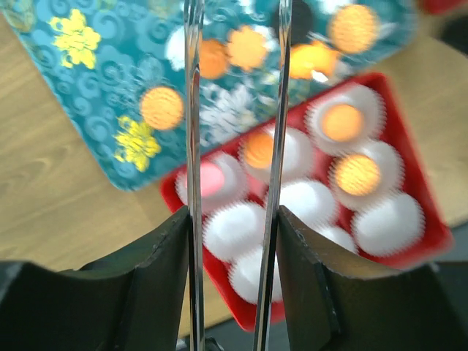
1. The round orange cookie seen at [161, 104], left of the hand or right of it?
left
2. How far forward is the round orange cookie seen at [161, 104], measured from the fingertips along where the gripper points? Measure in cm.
18.4
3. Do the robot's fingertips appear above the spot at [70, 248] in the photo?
yes
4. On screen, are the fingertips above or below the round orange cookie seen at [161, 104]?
below
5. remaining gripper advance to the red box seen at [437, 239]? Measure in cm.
6.1
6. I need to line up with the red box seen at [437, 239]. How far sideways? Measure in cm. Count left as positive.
-22.0
